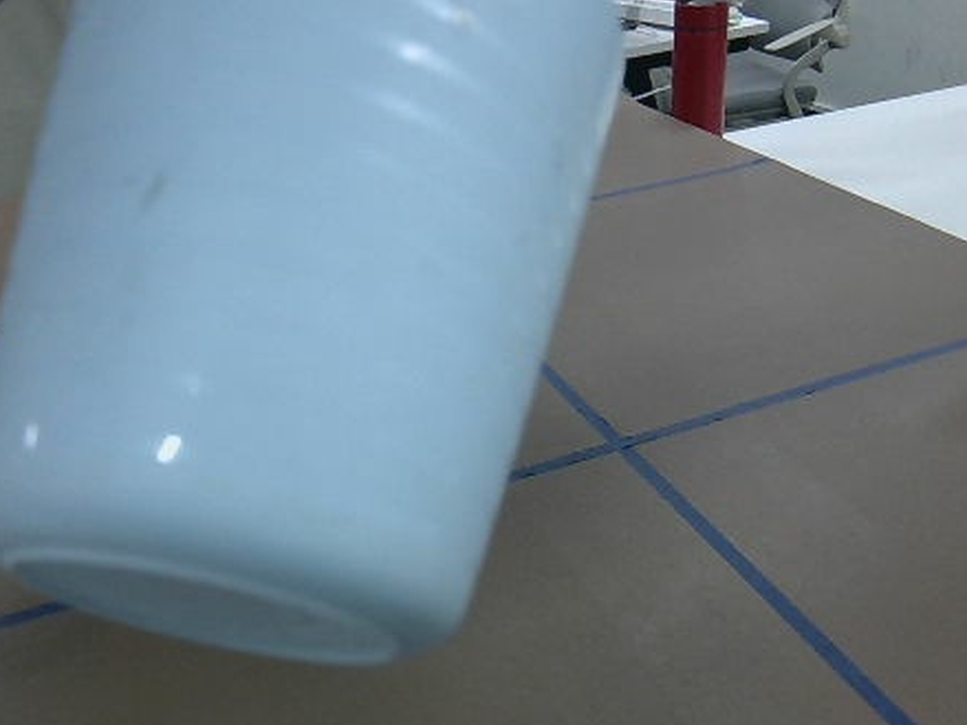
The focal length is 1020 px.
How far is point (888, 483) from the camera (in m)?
0.576
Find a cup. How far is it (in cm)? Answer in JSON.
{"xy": [197, 507], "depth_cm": 13.8}
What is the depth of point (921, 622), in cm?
48.1
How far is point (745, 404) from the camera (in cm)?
66.3
